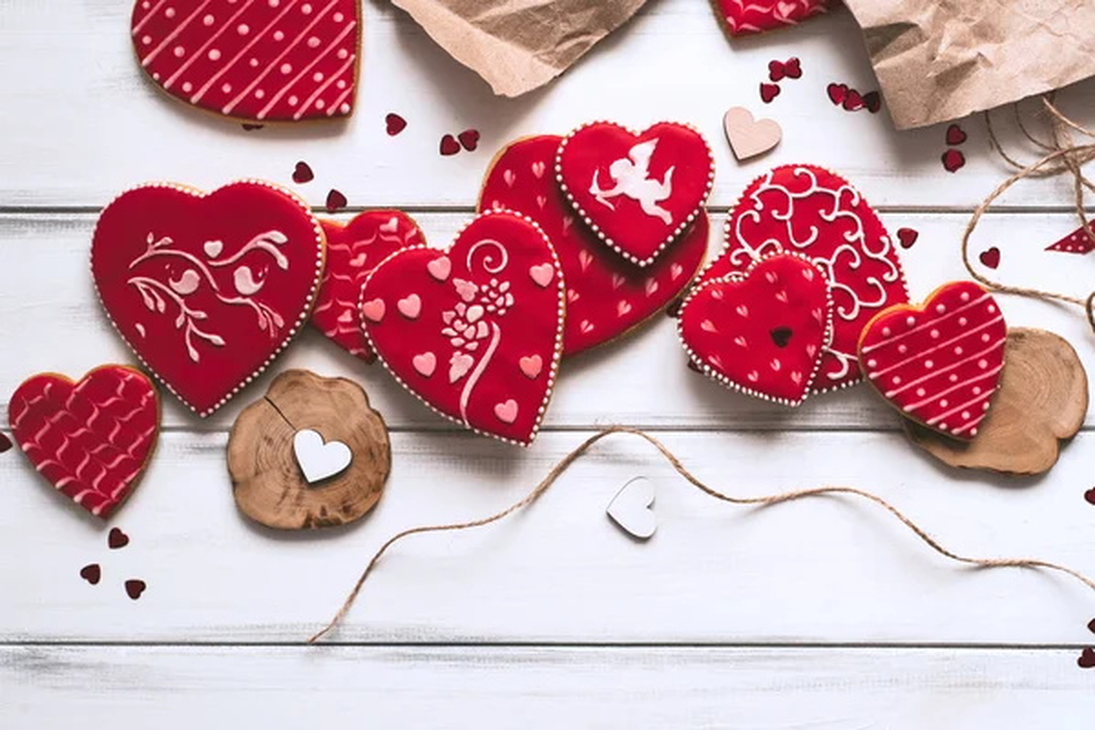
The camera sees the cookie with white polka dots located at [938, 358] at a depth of 62 centimeters.
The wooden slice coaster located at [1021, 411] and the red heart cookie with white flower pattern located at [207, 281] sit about 34 centimeters from each other.
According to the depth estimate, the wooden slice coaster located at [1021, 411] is 63 centimeters from the camera.
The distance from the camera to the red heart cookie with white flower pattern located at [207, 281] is 62 centimeters.
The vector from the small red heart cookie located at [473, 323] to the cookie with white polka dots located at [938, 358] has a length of 19 centimeters.
